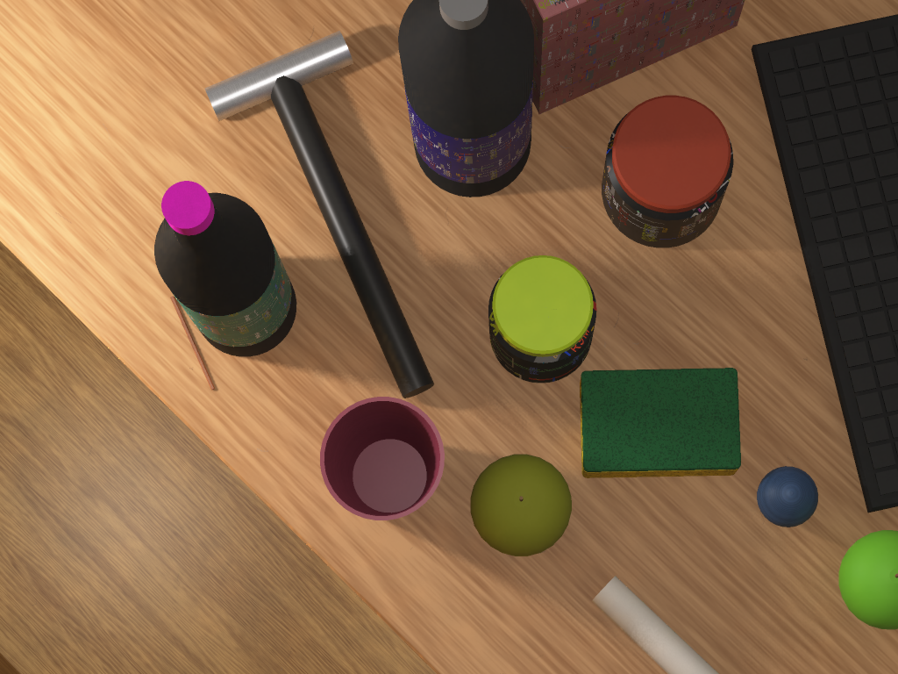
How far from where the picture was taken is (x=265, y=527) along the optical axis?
7.539ft

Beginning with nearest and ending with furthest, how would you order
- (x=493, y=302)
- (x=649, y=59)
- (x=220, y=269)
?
(x=220, y=269), (x=493, y=302), (x=649, y=59)

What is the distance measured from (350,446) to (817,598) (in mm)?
353

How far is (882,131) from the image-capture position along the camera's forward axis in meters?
1.608

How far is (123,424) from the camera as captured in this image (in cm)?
232.3

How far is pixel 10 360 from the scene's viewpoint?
2.340 meters

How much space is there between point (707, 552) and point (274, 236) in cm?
39.5

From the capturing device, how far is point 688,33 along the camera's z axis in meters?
1.606

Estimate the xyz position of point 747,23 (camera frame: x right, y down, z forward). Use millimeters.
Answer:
(226, -237, 1645)

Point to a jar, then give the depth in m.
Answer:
(541, 319), 1.495 m

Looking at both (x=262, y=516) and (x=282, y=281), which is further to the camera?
(x=262, y=516)

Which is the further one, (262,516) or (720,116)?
(262,516)

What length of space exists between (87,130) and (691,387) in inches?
19.46

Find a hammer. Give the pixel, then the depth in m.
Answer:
(329,189), 1.603 m

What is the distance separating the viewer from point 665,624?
1542mm

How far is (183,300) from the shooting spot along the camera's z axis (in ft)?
4.710

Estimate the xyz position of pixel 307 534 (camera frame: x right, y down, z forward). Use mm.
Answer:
(-103, 144, 1580)

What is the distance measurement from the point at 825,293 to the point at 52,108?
59.6cm

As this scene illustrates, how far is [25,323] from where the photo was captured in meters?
2.347
